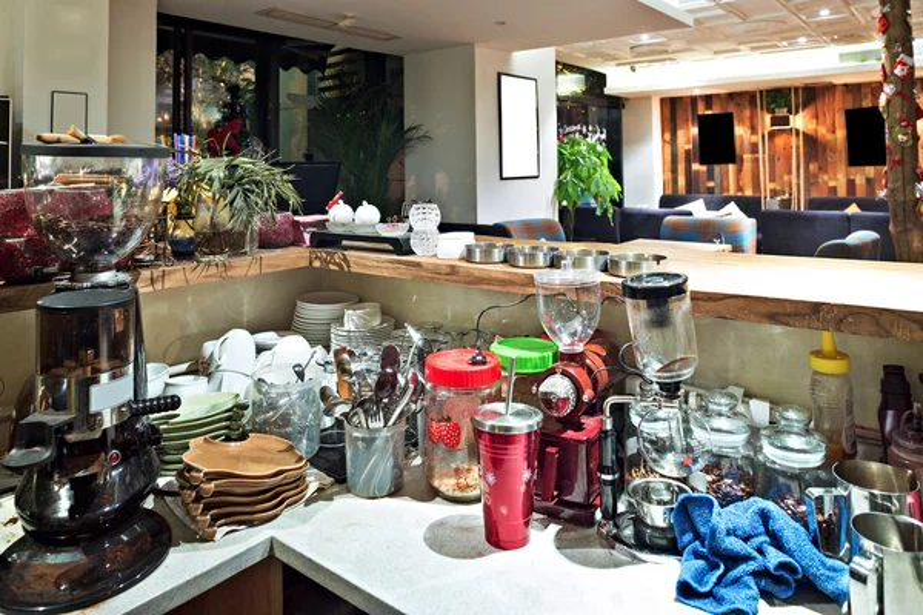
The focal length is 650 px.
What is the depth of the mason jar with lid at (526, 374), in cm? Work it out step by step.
Opposite edges: (530, 336), (531, 405)
True size ≈ 13.2 cm
Apparent size = √((531 − 530)² + (405 − 336)²) = 69 px
Distance from the camera = focal length × true size / apparent size = 650 × 13.2 / 69 = 124.3 cm
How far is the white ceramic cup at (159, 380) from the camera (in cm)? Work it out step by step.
Opposite edges: (156, 362), (157, 396)
True size ≈ 7.4 cm
Apparent size = √((157 − 156)² + (396 − 362)²) = 34 px
Distance from the camera = focal length × true size / apparent size = 650 × 7.4 / 34 = 141.5 cm
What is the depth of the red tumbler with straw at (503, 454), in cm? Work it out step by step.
Opposite edges: (514, 360), (493, 547)
True size ≈ 28.7 cm
Apparent size = √((514 − 493)² + (547 − 360)²) = 188 px
Distance from the camera = focal length × true size / apparent size = 650 × 28.7 / 188 = 99.2 cm
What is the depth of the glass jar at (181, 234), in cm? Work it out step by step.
Opposite edges: (179, 212), (179, 258)
True size ≈ 11.0 cm
Apparent size = 258 − 212 = 46 px
Distance from the camera = focal length × true size / apparent size = 650 × 11.0 / 46 = 155.4 cm
